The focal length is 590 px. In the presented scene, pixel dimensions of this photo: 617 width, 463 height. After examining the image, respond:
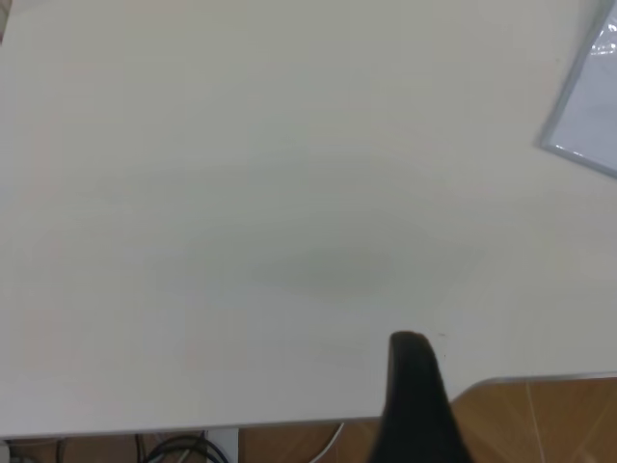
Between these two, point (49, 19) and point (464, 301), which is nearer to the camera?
point (464, 301)

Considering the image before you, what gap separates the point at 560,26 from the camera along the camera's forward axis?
595 mm

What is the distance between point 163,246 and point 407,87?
277 mm

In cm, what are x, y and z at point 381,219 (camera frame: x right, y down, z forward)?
(5.8, -1.7, 51.5)

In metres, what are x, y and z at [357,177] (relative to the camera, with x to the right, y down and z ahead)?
(0.038, -0.056, 0.533)

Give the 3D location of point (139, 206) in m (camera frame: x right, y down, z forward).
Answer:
(-0.154, -0.028, 0.518)

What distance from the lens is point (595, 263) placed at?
0.497 metres

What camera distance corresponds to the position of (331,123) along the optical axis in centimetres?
55.8

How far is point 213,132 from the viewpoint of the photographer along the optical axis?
553 mm

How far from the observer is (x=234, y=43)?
0.597 m

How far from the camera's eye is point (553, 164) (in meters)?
0.538

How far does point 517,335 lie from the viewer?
47.1cm

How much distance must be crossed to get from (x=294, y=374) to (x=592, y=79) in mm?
395

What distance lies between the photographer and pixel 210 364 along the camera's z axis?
459 millimetres

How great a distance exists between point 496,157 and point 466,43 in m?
0.134

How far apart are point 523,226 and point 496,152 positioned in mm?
76

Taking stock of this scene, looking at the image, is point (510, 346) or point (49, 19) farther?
point (49, 19)

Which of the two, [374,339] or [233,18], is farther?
[233,18]

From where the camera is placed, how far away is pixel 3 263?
495mm

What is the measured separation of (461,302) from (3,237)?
0.387 meters

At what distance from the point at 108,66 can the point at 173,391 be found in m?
0.329
